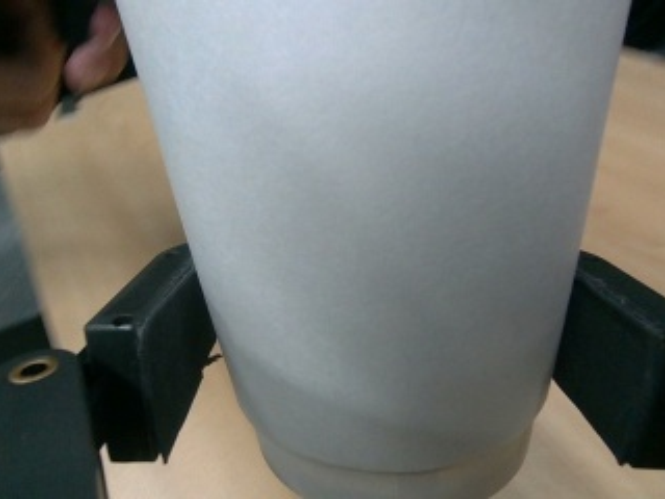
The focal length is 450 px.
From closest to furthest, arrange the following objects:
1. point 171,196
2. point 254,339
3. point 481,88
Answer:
point 481,88, point 254,339, point 171,196

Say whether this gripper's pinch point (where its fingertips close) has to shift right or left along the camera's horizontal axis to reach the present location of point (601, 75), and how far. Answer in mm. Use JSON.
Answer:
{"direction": "right", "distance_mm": 25}

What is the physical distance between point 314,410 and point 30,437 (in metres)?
0.038

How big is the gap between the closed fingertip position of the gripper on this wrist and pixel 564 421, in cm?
17.1

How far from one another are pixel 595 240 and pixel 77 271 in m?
0.354

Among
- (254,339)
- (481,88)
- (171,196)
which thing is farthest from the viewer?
(171,196)

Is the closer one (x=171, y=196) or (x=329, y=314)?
(x=329, y=314)

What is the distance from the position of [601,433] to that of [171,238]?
30.4 centimetres

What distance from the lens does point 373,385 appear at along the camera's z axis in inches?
2.63

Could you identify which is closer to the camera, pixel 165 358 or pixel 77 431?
pixel 77 431

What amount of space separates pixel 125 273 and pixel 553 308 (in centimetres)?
29.6

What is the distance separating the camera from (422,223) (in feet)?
0.177

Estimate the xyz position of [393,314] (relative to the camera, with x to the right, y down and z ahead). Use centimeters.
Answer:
(0.8, 0.9, 6.1)

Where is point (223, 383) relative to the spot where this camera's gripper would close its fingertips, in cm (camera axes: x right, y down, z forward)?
(-6.8, 6.8, 13.6)

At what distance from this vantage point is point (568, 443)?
0.214m

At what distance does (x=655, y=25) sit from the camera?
166.7 centimetres

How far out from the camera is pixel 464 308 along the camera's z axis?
0.061m

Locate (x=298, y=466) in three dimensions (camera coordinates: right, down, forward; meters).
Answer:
(-0.006, 0.040, 0.082)

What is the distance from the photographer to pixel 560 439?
0.707ft

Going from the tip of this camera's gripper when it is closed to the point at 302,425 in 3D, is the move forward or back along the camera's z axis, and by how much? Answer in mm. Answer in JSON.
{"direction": "back", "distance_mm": 38}

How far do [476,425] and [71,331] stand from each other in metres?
0.277

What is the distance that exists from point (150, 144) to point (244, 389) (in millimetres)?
396

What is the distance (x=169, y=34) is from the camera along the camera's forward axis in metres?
0.050

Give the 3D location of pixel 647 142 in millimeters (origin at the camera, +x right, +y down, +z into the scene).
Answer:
(259, -88, 371)

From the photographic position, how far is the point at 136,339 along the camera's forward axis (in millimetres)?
65

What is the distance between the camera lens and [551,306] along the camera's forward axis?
0.070m

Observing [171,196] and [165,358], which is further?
[171,196]
